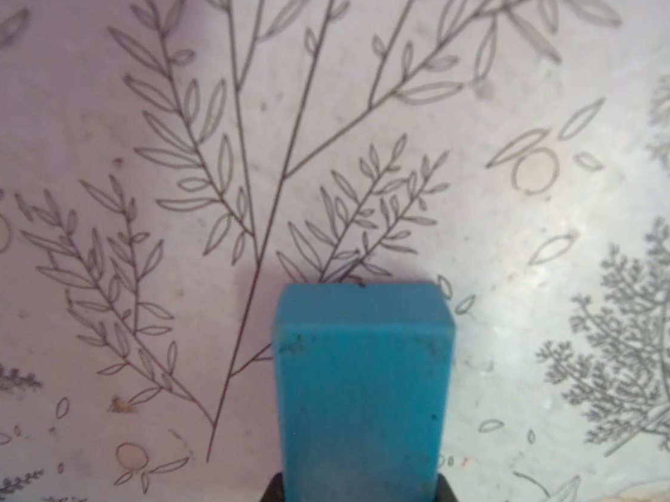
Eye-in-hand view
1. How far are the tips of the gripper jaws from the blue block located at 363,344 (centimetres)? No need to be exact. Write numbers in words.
five centimetres
